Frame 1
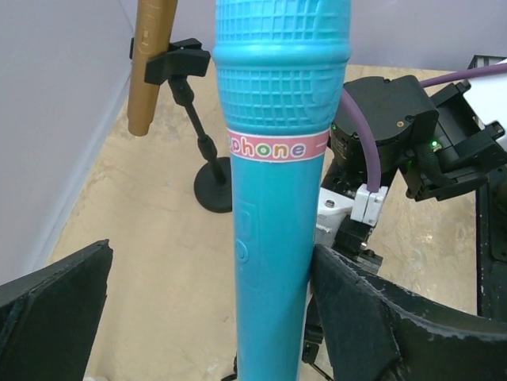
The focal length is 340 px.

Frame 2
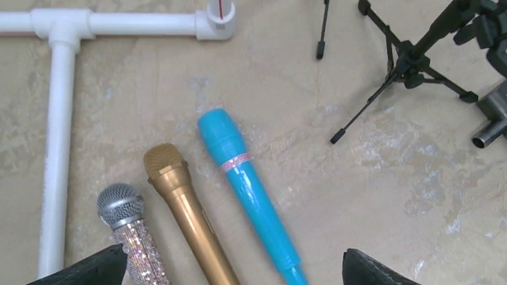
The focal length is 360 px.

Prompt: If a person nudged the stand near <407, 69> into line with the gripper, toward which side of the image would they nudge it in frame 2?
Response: Left

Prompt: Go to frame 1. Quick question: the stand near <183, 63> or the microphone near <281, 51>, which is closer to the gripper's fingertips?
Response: The microphone

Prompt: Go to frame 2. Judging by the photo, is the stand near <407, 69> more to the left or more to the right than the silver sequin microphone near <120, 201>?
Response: Right

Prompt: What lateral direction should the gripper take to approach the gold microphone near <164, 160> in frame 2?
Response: Left

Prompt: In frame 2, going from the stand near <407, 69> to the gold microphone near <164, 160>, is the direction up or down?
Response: Down

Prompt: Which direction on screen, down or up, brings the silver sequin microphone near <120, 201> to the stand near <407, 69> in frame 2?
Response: Up

